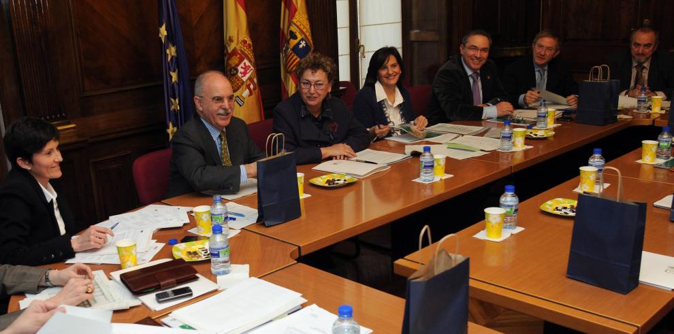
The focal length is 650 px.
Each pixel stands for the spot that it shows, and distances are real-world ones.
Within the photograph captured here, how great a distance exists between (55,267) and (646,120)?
3726 millimetres

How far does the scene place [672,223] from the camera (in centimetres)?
240

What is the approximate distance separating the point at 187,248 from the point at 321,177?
99 cm

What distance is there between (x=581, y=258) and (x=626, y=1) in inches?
217

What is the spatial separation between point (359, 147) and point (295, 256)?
1567mm

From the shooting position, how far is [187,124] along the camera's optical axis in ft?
10.0

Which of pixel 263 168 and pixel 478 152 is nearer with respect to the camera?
pixel 263 168

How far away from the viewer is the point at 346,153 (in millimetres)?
3520

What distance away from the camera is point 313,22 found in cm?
526

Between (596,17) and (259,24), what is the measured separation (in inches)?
151

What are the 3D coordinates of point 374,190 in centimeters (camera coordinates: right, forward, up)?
(17, 293, -11)

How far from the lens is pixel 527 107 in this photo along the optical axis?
4938mm

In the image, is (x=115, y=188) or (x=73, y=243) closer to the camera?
(x=73, y=243)

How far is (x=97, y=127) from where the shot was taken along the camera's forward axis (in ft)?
13.4

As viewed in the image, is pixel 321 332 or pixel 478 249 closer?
pixel 321 332

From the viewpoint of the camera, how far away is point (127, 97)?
4215 mm

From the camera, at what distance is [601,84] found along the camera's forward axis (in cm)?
407

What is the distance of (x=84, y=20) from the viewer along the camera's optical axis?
3939 mm

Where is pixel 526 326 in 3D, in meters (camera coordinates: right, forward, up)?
(0.65, 2.22, -0.55)

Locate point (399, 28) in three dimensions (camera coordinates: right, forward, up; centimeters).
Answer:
(64, 666, 142)

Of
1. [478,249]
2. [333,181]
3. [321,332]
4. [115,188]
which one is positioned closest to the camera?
[321,332]

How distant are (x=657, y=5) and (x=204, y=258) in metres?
5.85

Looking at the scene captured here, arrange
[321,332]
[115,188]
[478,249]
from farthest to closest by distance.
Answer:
[115,188] → [478,249] → [321,332]
